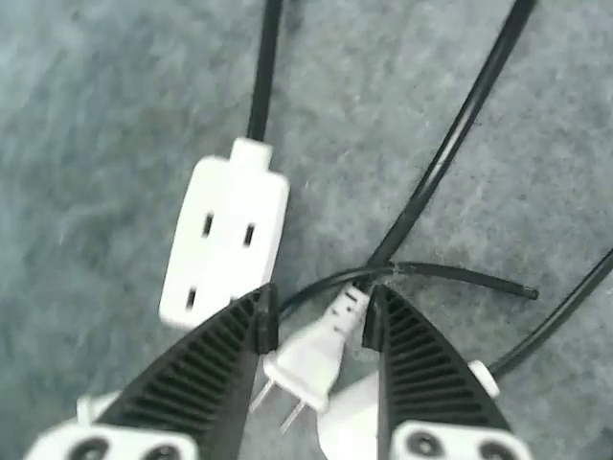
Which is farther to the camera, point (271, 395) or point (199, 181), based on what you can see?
point (271, 395)

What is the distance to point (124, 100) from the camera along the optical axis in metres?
0.137

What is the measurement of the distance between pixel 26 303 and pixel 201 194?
0.076m

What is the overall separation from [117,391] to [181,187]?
74mm

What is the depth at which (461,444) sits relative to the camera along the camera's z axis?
71mm

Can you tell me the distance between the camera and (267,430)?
15.2cm

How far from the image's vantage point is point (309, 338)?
0.459 feet

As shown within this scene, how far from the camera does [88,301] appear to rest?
0.145m

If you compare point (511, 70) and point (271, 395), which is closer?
point (511, 70)

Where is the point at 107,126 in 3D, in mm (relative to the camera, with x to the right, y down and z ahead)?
(-66, -33, 138)

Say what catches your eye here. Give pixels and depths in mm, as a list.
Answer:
- socket (224, 245): 125 mm
- plug (307, 362): 137 mm

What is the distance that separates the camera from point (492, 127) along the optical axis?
0.131m

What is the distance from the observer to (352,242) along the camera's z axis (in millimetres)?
144

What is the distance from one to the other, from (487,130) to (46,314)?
0.155 metres

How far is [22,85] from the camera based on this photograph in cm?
13.6

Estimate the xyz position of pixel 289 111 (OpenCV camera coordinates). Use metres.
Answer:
(-0.008, -0.037, 0.134)

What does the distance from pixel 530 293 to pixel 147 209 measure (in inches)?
5.07
